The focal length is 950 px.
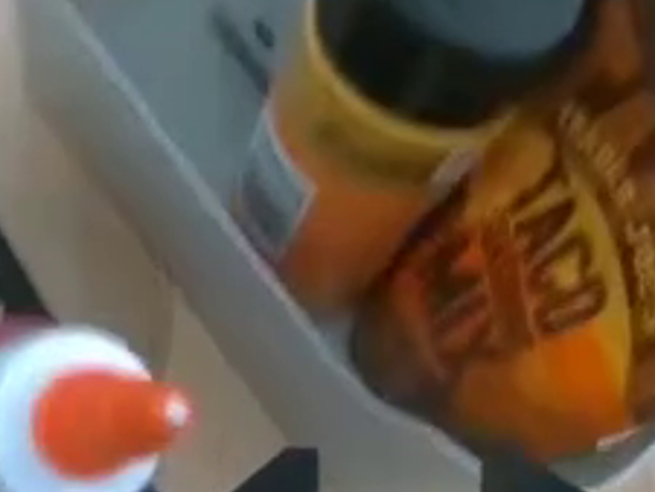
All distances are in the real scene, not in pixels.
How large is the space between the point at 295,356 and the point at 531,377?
0.163ft

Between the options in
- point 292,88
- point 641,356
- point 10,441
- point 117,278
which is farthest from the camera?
point 117,278

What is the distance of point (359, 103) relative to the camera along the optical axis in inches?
6.94

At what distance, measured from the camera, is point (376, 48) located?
0.17 m

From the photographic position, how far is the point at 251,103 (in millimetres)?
276

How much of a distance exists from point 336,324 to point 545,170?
0.08m

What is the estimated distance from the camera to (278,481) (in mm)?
93

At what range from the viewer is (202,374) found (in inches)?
9.44

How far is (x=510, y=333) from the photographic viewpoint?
192 millimetres

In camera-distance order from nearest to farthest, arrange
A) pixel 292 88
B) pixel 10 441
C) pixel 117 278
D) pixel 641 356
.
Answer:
1. pixel 10 441
2. pixel 641 356
3. pixel 292 88
4. pixel 117 278

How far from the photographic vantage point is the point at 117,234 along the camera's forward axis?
0.25m

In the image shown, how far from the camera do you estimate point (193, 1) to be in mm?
287

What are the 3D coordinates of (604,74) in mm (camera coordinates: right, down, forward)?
(50, -31, 174)

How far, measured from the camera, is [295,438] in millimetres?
232

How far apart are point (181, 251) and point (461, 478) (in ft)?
0.31

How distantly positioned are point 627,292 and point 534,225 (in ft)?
0.10

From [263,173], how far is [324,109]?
0.115 ft

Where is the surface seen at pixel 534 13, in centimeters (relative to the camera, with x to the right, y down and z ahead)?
(3.5, -4.0, 16.5)

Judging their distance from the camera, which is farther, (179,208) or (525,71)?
(179,208)

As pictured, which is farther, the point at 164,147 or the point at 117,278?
the point at 117,278

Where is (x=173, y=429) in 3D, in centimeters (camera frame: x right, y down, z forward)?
(-1.9, 2.3, 11.6)

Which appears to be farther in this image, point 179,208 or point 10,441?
point 179,208

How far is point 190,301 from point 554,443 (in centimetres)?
10.3
